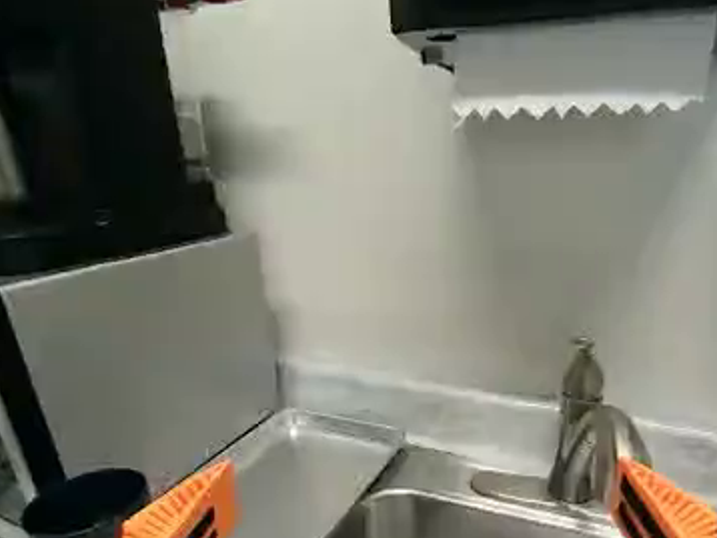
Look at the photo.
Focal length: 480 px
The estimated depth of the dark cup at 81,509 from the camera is 16.6 inches.
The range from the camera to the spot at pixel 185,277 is 25.0 inches.
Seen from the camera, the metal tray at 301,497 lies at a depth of 24.4 inches.
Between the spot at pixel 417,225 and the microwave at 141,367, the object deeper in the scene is the spot at pixel 417,225.
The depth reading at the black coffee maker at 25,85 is 22.7 inches.
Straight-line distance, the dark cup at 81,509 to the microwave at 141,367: 7.3 inches.
